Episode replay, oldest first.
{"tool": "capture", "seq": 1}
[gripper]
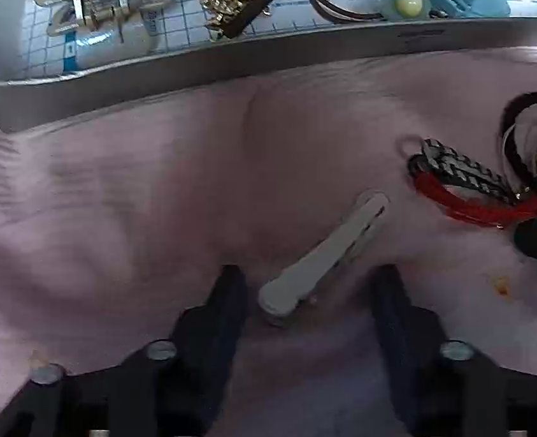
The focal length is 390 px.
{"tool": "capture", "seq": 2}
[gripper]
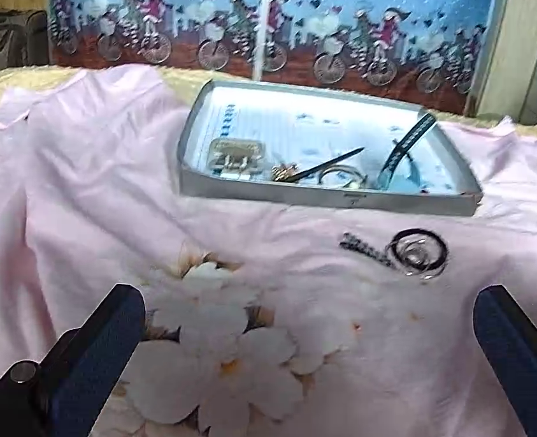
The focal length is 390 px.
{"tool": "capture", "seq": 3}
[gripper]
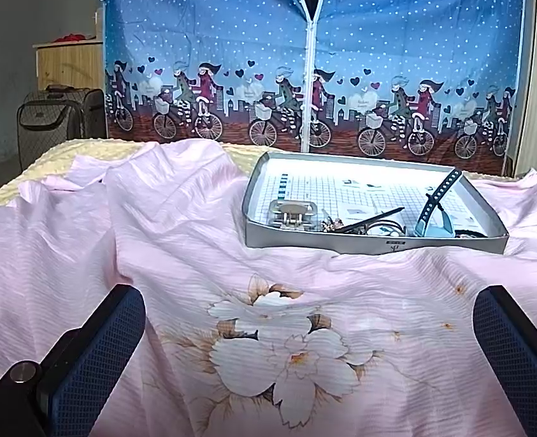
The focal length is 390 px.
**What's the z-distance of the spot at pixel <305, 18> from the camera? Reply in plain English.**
Maybe 1.119 meters.

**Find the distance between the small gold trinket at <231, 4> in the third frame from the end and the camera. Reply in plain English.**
Depth: 0.138 meters.

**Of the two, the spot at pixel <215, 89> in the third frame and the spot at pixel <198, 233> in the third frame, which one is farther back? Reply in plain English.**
It would be the spot at pixel <215, 89> in the third frame.

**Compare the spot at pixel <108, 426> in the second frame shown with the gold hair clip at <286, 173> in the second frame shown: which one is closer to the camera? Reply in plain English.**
The nearer one is the spot at pixel <108, 426> in the second frame shown.

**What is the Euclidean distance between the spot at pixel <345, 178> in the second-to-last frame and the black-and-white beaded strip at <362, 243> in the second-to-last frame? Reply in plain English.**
My estimate is 0.116 meters.

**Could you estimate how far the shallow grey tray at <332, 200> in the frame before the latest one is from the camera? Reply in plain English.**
0.398 meters from the camera.

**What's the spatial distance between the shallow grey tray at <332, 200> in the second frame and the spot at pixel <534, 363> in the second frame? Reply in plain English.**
roughly 0.335 meters

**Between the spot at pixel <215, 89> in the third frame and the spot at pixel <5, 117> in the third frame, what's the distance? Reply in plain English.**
Straight line: 1.722 meters.

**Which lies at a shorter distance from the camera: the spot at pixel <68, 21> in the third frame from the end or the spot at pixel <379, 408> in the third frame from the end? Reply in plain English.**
Should be the spot at pixel <379, 408> in the third frame from the end.

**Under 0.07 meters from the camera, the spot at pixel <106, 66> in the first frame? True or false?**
false

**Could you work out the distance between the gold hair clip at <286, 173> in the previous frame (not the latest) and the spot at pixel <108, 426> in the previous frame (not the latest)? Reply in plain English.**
About 0.311 meters apart.

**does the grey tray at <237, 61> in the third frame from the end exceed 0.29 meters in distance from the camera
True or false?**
false

